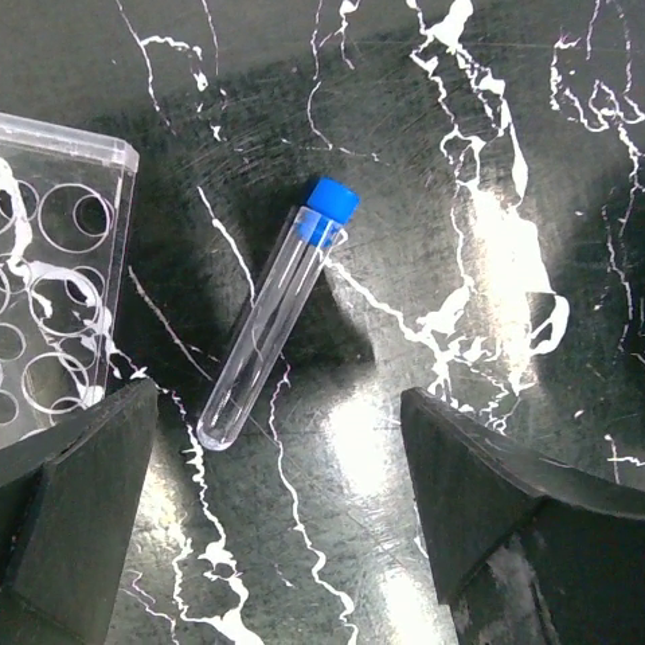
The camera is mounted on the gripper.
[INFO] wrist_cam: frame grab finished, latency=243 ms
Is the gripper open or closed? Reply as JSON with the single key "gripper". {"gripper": "open"}
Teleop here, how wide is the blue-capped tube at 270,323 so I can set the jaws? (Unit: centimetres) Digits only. 1.5
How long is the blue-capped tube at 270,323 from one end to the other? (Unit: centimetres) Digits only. 8.9
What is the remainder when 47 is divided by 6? The remainder is 5.
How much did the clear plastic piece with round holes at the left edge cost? I can't tell what it cost, because a photo doesn't show its price.
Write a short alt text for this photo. A clear tube with a blue cap lies on a black surface with white marble-like veins.
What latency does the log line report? The log line reports a latency of 243 ms.
